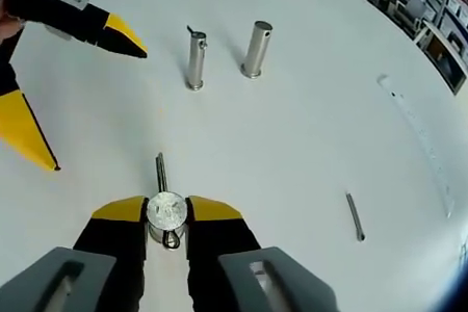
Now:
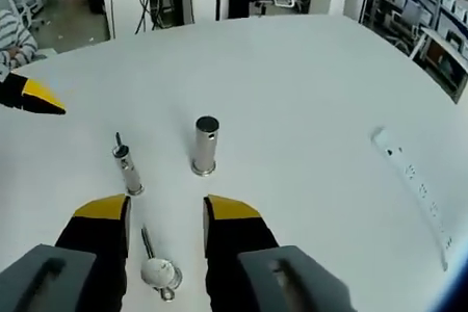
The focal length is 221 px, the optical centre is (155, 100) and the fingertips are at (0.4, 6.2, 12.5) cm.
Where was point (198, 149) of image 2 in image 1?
[250, 52]
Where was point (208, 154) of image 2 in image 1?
[259, 55]
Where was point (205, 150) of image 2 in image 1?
[258, 50]
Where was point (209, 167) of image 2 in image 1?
[256, 72]
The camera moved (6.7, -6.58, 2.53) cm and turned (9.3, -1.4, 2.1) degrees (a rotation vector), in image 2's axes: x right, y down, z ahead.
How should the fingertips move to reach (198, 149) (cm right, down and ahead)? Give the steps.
In image 1: (250, 52)
Lens distortion: too large to triangulate
Depth ≈ 19.1 cm
Right of the camera ≈ 3.9 cm
Down from the camera ≈ 4.4 cm
From the fingertips = (right, down, depth) − fingertips = (3.9, 4.4, 19.1) − (0.4, 6.2, 12.5) = (3.5, -1.8, 6.6) cm
Between the fingers? no
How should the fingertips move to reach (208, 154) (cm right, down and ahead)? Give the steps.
In image 1: (259, 55)
Lens distortion: too large to triangulate
Depth ≈ 19.0 cm
Right of the camera ≈ 4.8 cm
Down from the camera ≈ 4.8 cm
From the fingertips = (right, down, depth) − fingertips = (4.8, 4.8, 19.0) − (0.4, 6.2, 12.5) = (4.4, -1.4, 6.5) cm
Between the fingers? no
